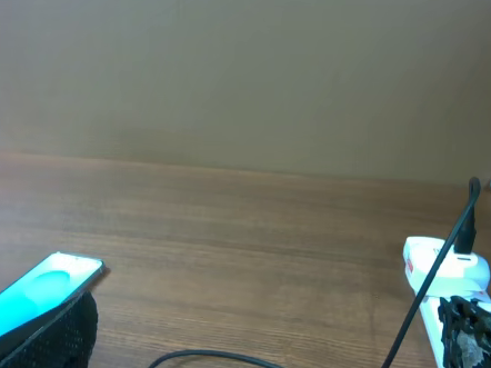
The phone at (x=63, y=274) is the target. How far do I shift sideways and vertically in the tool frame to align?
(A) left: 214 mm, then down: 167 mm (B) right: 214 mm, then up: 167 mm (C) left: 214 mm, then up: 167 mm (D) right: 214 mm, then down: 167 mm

A

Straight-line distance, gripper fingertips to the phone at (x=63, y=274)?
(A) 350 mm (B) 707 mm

A

